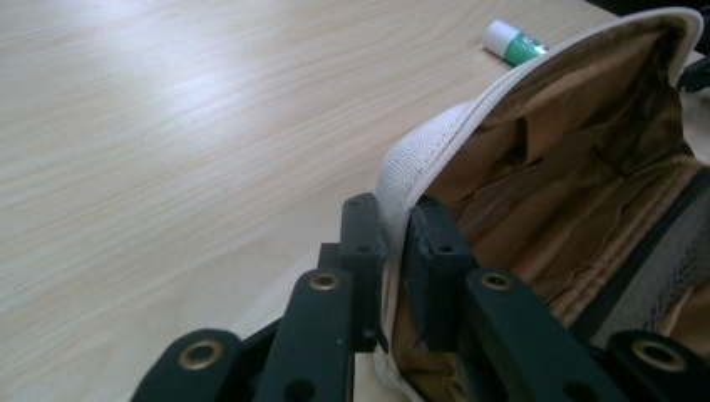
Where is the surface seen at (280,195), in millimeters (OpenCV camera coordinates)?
(-43, -4, 211)

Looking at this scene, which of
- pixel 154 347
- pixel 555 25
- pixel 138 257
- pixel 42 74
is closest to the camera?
pixel 154 347

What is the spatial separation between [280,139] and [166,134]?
71mm

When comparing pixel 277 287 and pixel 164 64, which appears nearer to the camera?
pixel 277 287

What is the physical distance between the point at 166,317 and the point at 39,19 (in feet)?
0.924

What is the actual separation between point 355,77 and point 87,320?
0.234m

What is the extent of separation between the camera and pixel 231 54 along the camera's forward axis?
11.37 inches

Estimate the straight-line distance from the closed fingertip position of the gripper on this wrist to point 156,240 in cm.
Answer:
13.2

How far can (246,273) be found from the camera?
0.180 metres

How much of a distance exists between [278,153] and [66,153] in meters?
0.121

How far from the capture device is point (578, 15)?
43.1 centimetres

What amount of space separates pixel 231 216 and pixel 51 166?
0.107 m

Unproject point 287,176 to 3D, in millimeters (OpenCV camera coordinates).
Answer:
(-41, -15, 221)

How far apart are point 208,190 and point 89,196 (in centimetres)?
6.1

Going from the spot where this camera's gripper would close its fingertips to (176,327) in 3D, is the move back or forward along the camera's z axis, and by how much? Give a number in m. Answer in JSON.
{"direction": "forward", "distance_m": 0.047}

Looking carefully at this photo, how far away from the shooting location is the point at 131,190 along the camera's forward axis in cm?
20.0

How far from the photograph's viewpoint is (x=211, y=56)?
28.4 cm

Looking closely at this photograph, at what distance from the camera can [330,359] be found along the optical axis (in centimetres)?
5.4

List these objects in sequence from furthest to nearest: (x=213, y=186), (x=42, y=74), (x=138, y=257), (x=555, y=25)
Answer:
(x=555, y=25)
(x=42, y=74)
(x=213, y=186)
(x=138, y=257)

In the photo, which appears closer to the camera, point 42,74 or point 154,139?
point 154,139

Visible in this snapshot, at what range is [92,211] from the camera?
18.9cm

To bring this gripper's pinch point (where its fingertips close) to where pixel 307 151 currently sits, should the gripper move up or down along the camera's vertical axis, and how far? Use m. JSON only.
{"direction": "up", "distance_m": 0.040}

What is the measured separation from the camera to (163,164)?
0.700 feet

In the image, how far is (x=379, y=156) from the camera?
242 millimetres

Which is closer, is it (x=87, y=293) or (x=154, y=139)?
(x=87, y=293)

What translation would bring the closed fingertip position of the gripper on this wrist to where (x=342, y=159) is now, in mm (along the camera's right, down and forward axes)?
(-18, -34, 122)

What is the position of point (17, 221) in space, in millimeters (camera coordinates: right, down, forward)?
(-168, 10, 180)
